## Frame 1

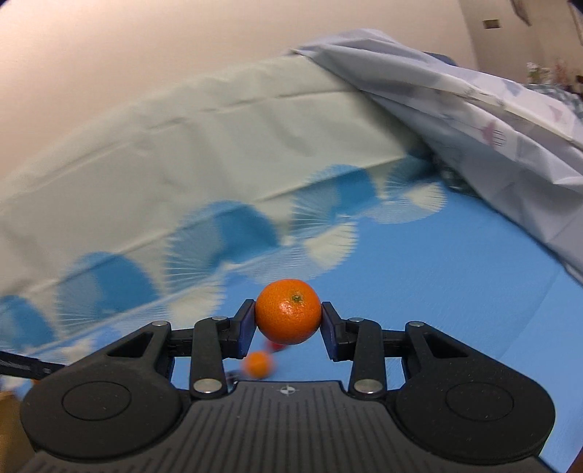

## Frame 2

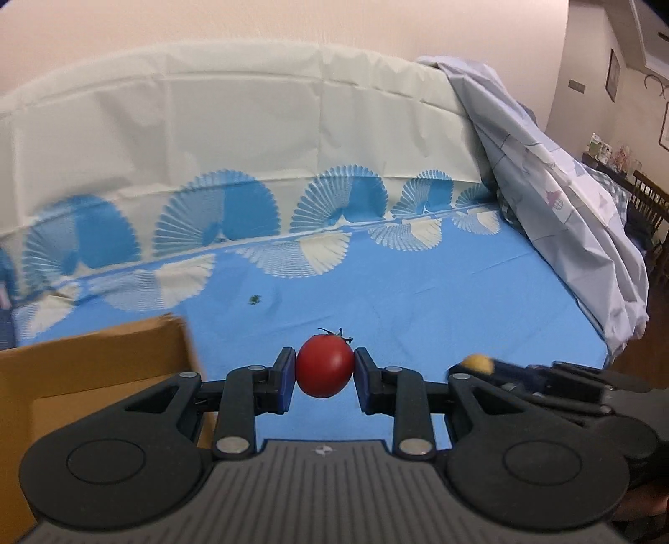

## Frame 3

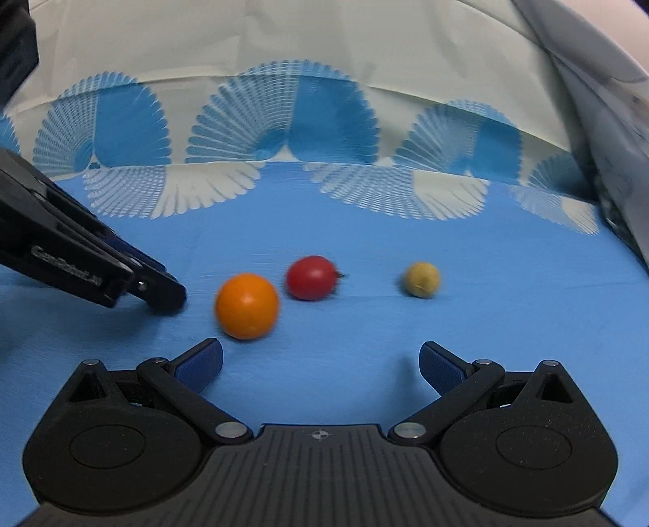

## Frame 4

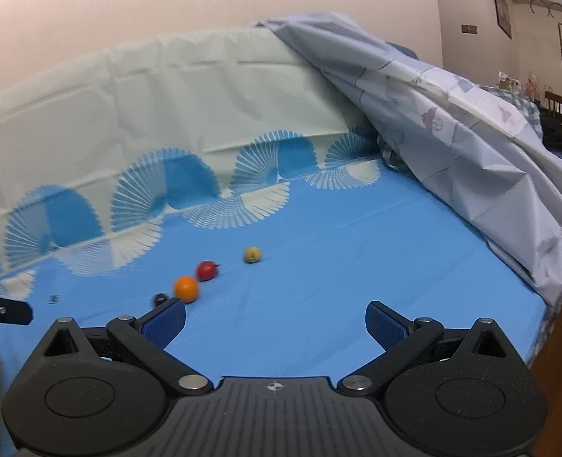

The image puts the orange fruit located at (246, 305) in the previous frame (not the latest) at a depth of 15.8 cm.
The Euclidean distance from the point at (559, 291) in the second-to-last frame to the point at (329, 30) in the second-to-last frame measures 42.8 cm.
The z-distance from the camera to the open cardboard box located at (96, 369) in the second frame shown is 30.5 cm.
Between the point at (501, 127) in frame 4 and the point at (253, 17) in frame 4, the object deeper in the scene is the point at (253, 17) in frame 4.
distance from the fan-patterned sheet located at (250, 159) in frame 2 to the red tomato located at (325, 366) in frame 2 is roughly 54.1 cm
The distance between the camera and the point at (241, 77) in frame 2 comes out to 48.8 cm.
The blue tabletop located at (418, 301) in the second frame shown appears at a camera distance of 59.3 cm.
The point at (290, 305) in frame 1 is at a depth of 12.0 cm.
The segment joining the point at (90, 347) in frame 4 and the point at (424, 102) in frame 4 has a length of 71.9 cm.
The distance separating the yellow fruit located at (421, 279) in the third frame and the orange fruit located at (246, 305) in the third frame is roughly 12.0 cm.
